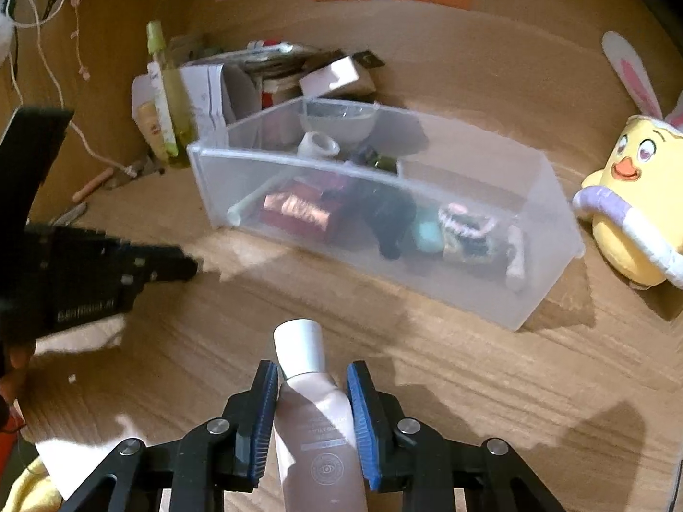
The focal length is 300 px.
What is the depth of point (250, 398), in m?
0.092
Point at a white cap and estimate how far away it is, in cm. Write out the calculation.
Location: (300, 337)
Edge pixels: (276, 352), (322, 344)
Size in the image = sqrt((322 - 276)^2 + (352 - 344)^2) = 47 px
Real size: about 2.0 cm
Distance = focal length * real size / size in the image = 300 * 2.0 / 47 = 12.8 cm
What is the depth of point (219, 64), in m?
0.233
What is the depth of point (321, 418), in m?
0.100
